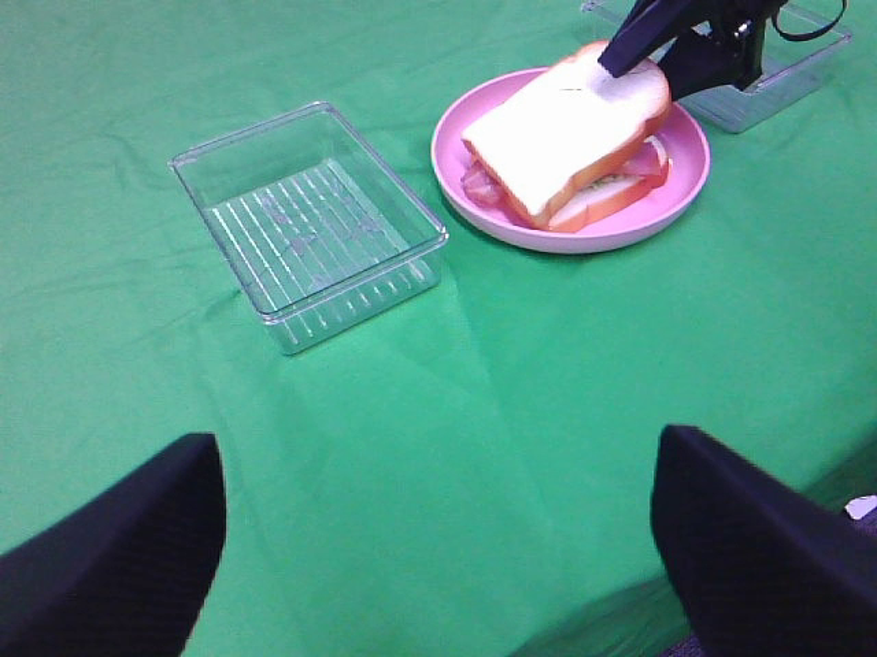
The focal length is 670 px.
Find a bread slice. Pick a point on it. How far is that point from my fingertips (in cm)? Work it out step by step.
Where the fingertips would meet: at (435, 475), depth ≈ 12.1 cm
Bread slice: at (577, 122), depth ≈ 48.5 cm
Ahead = object depth - fingertip depth = 48.5 - 12.1 = 36.4 cm
Right of the fingertips ≈ 10.2 cm
Down from the fingertips ≈ -15.8 cm
Total distance = sqrt(ahead^2 + right^2 + down^2) = sqrt(36.4^2 + 10.2^2 + (-15.8)^2) = 41.0 cm
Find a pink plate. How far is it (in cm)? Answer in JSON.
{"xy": [650, 215], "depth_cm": 50.3}
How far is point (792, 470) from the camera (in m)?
0.38
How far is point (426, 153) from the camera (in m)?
0.57
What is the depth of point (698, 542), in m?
0.10
